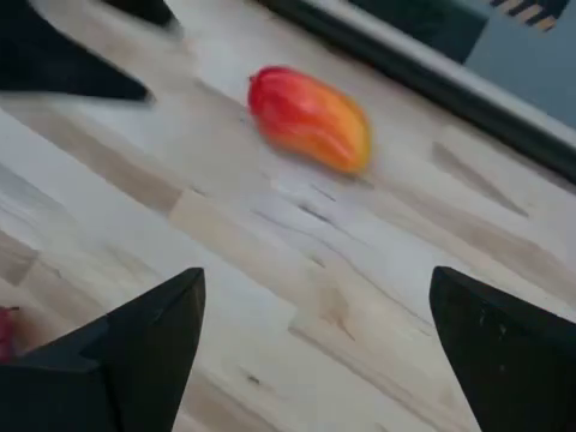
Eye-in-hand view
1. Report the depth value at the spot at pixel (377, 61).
about 37.1 cm
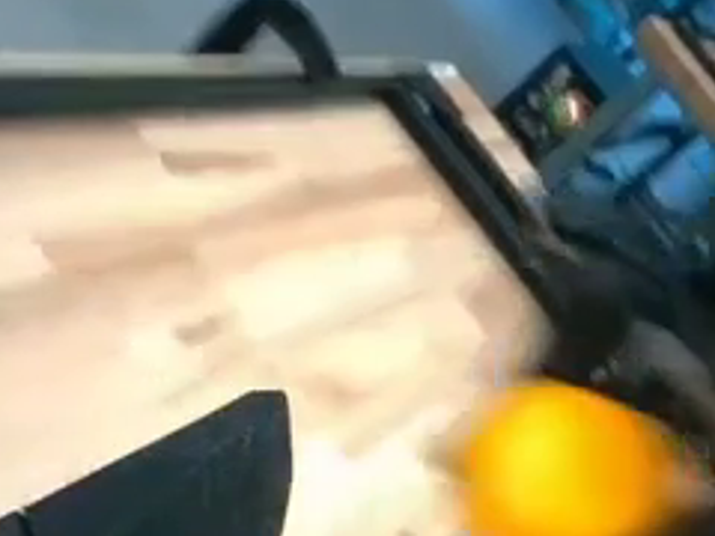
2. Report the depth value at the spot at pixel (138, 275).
about 54.1 cm
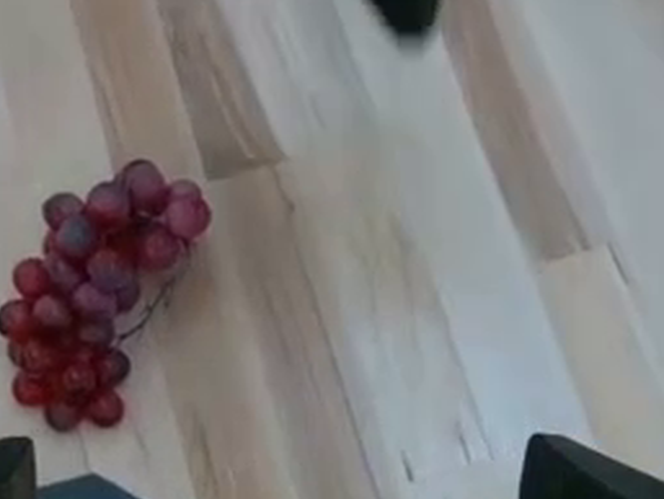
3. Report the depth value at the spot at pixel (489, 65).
about 44.3 cm
